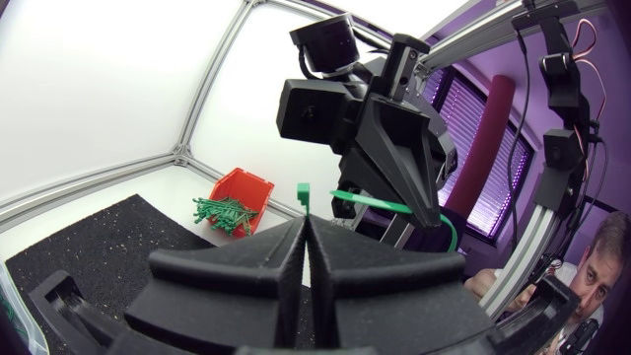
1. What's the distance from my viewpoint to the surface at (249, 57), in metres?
0.778 m
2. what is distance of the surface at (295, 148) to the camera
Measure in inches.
32.6 in
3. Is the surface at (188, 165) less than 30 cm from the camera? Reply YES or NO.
NO
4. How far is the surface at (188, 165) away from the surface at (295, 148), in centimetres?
43.8 cm
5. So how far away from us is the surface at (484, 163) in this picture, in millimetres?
1875 mm
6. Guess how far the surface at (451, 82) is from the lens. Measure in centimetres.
221.6 cm
